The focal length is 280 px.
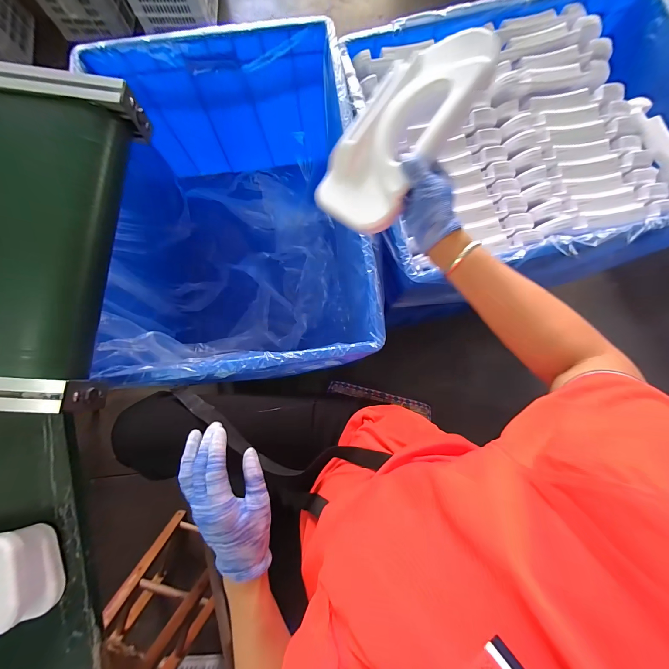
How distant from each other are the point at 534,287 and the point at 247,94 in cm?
80.3

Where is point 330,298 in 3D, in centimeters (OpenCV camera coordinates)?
(-1.2, -11.0, 87.4)

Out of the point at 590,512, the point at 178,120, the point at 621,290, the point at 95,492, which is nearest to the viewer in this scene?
the point at 590,512

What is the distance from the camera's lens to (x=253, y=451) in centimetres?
31.8

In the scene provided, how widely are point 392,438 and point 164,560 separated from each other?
1.25 m

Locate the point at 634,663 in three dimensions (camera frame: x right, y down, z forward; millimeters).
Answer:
(104, 114, 97)

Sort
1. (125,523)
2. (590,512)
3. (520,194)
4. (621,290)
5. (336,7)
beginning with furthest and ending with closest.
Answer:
(336,7), (621,290), (125,523), (520,194), (590,512)

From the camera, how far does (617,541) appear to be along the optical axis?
123 mm

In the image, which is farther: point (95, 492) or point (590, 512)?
point (95, 492)

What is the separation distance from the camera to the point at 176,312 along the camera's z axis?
0.79 m

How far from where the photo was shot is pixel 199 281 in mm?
884

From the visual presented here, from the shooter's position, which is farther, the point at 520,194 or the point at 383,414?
the point at 520,194

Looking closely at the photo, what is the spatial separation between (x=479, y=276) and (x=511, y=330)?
0.237ft

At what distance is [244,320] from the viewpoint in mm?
860

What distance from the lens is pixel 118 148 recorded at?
451 mm

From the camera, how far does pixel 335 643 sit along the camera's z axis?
19.2cm

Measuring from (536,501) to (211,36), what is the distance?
0.92 meters

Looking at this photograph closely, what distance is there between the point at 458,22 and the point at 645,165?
48.4 cm

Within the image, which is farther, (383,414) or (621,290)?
(621,290)

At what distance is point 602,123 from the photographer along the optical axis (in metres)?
0.60

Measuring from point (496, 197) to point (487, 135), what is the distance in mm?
140

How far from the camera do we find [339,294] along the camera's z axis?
874 mm

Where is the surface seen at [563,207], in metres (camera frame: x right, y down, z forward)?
(0.455, -0.252, 0.560)
